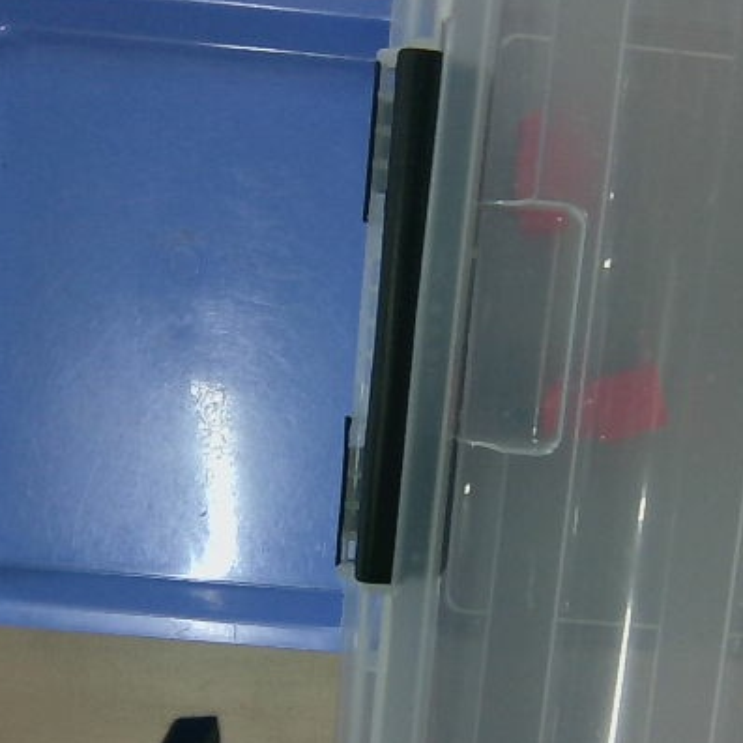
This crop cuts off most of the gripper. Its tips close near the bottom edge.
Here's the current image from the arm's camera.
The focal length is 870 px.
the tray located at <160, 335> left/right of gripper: left
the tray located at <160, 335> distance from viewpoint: 0.460 m
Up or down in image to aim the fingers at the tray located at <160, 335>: up
